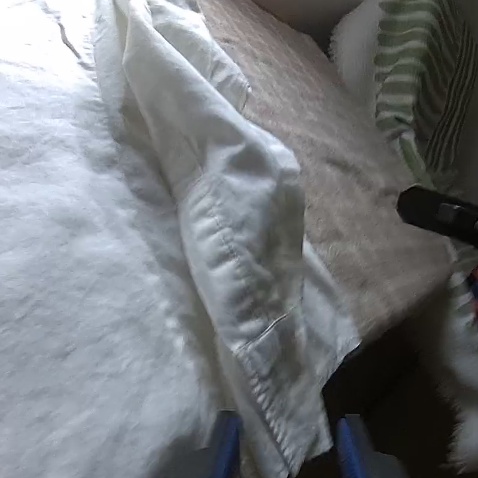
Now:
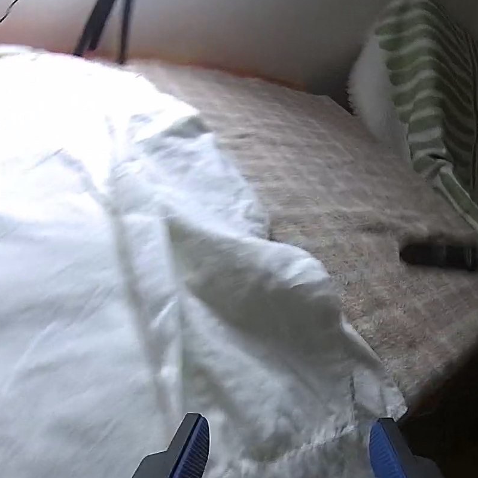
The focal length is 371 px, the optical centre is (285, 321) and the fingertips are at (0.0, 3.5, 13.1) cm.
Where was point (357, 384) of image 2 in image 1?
[309, 304]
